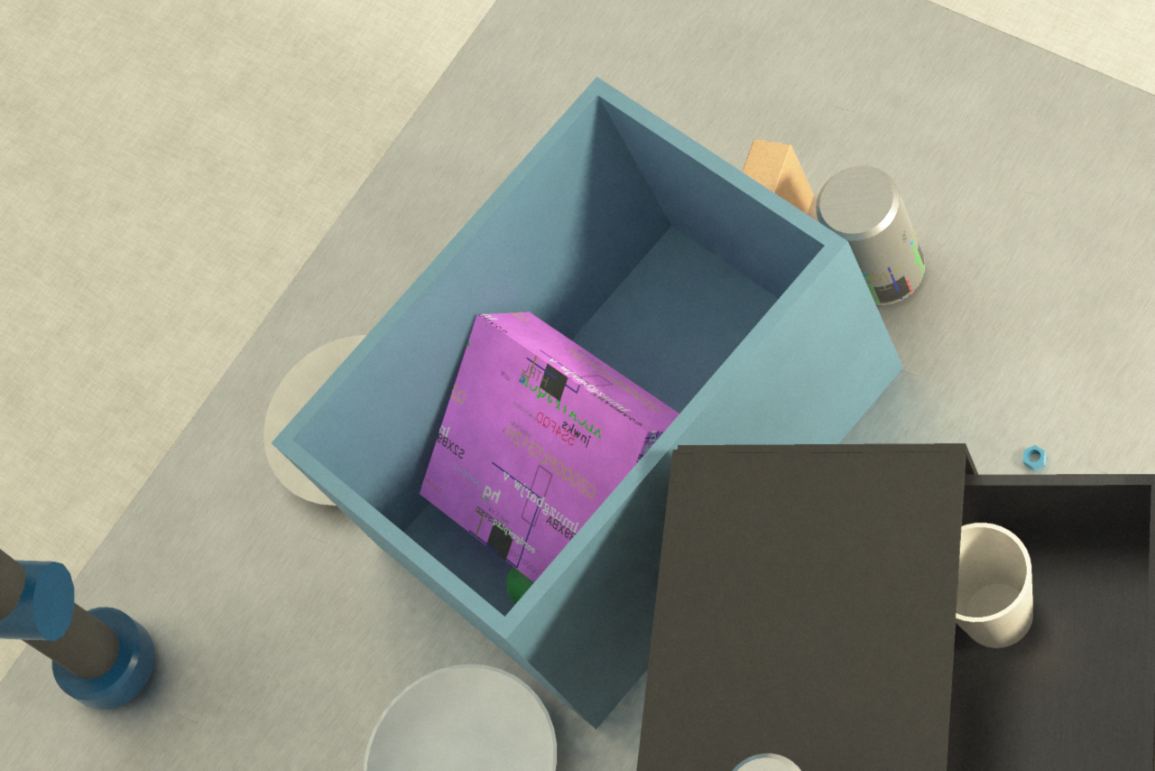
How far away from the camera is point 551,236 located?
1965 millimetres

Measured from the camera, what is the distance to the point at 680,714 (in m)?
1.655

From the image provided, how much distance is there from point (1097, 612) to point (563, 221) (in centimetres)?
53.6

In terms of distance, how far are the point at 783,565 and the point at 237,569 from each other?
59.1 cm

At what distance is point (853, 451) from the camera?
1.696m

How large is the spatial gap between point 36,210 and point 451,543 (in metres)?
1.370

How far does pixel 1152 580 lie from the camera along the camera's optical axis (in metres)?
1.624

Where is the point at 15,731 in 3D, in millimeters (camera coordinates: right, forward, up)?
(-477, 2082, -294)

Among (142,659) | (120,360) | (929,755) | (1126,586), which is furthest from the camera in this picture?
(120,360)

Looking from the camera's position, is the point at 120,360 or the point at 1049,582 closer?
the point at 1049,582

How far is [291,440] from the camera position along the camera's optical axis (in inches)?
73.11

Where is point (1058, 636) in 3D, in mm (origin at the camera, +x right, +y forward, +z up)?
(336, 1714, -175)

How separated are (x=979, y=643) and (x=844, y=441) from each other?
0.280 metres

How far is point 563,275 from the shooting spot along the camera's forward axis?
2009 millimetres

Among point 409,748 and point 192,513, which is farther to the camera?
point 192,513

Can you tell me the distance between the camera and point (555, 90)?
7.181 ft

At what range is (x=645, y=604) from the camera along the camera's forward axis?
6.124 ft
